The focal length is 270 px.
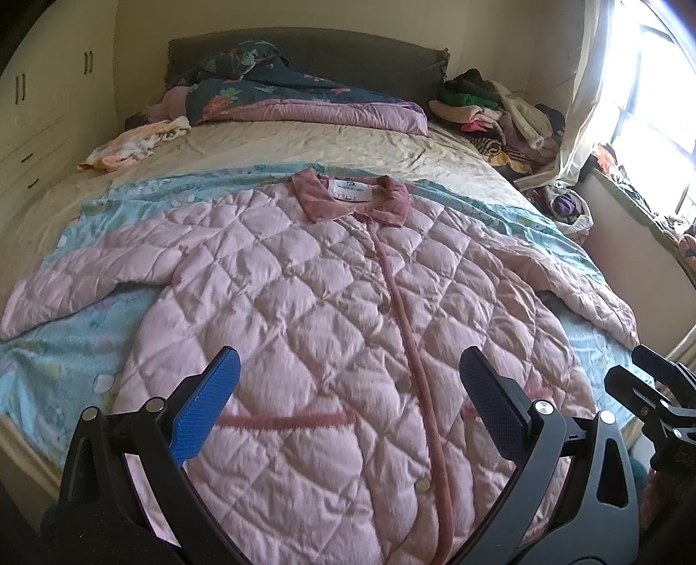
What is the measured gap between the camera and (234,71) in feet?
3.27

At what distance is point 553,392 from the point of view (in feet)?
0.76

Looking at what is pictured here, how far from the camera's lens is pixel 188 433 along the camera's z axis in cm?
6.1

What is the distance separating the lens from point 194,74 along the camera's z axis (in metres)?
1.02

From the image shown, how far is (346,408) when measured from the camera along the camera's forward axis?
0.21 m

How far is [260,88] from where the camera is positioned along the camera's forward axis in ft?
3.32

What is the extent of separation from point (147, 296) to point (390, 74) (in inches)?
80.24

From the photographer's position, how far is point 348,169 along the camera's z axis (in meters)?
0.61

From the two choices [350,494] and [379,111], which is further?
[379,111]

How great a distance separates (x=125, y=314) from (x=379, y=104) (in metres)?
1.33

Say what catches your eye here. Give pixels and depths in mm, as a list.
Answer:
- pink quilted jacket [331, 313]: 287 mm
- bed [269, 147]: 751 mm

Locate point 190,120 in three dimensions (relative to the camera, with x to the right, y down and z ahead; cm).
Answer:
(-76.5, -76.3, 97.6)

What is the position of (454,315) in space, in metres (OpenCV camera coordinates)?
(0.131, 0.047, 0.307)

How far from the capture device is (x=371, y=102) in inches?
44.34

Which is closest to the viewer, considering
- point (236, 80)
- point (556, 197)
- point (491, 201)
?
point (491, 201)

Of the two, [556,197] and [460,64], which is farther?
[460,64]

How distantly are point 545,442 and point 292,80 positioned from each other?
1.56 metres

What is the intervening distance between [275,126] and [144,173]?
594 mm
